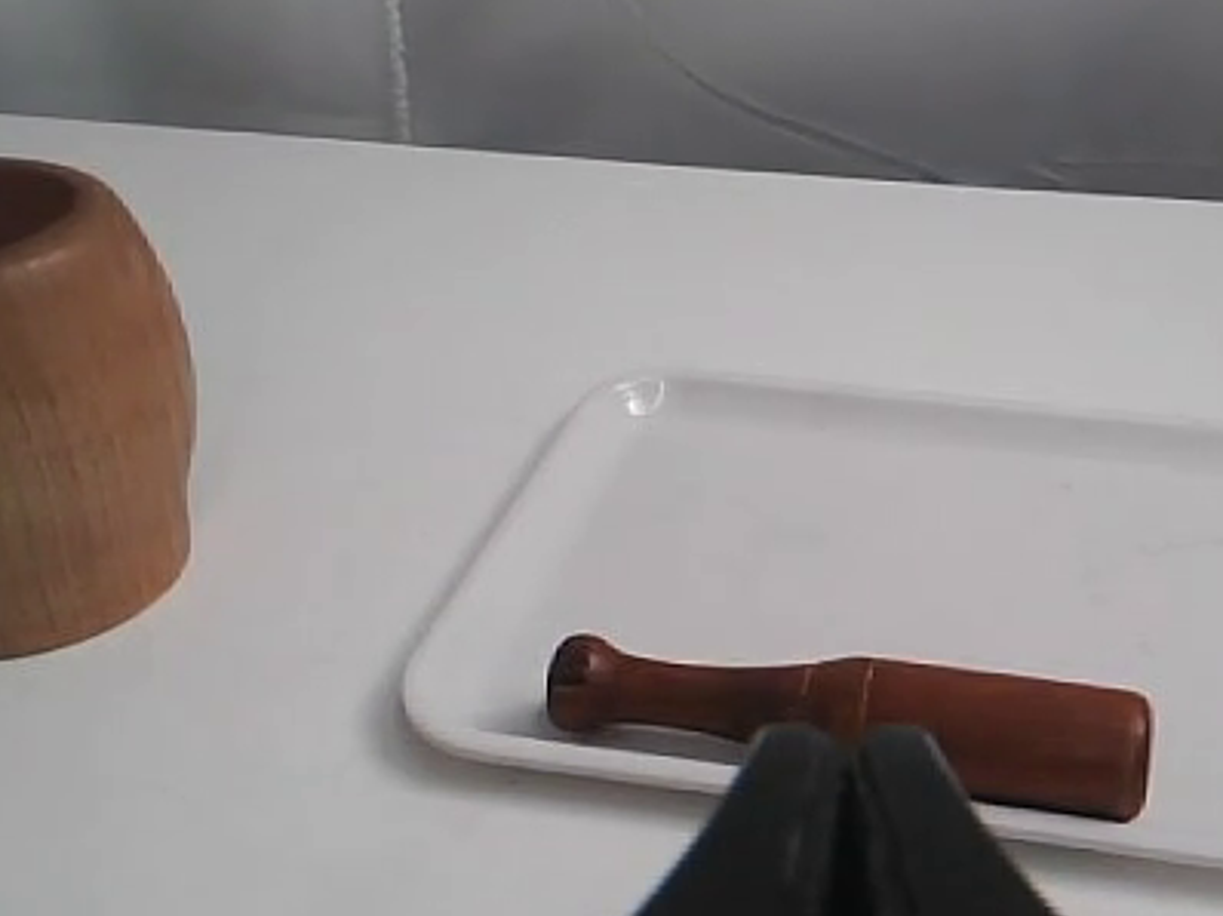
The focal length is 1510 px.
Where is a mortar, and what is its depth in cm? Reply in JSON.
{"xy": [4, 401], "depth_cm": 36.6}
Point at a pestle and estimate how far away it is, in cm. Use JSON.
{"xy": [1021, 736], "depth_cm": 35.6}
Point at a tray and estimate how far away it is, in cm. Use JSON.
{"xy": [1009, 511], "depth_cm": 48.6}
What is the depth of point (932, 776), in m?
0.107
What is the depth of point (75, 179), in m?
0.401
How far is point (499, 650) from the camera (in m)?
0.420
